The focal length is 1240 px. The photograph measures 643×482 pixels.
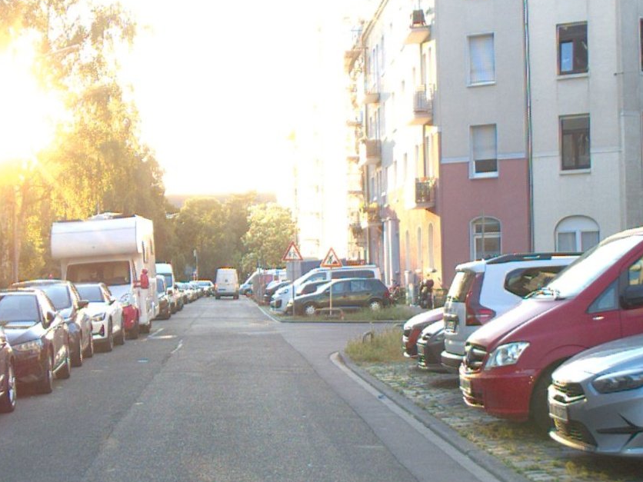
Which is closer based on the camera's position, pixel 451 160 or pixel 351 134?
pixel 451 160

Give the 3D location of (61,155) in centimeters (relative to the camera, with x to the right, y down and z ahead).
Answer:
(-935, -292, 4446)

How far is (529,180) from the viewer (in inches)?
1959

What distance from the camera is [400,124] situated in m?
63.5

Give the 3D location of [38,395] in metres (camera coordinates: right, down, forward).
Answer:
(-3.68, 1.92, 15.99)

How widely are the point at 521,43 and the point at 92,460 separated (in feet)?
137

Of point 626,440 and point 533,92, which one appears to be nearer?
point 626,440

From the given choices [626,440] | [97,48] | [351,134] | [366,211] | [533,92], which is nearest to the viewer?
[626,440]

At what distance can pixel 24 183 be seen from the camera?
47077mm

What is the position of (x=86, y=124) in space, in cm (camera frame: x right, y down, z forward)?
(-862, -409, 4539)

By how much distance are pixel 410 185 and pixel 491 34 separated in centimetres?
716

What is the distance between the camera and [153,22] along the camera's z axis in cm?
5009

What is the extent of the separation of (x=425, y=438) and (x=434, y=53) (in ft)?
135

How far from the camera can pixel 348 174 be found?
76287 millimetres

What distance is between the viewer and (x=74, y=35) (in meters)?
45.4

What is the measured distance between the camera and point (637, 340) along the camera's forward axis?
981 cm

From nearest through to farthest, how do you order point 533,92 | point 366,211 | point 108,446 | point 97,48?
1. point 108,446
2. point 97,48
3. point 533,92
4. point 366,211

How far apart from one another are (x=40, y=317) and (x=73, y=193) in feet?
99.6

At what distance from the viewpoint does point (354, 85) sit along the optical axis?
76.9m

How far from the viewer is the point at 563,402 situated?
9.86 m

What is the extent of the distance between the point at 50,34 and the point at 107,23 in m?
2.17

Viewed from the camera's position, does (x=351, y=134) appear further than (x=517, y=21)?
Yes

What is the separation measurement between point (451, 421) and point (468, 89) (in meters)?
38.9
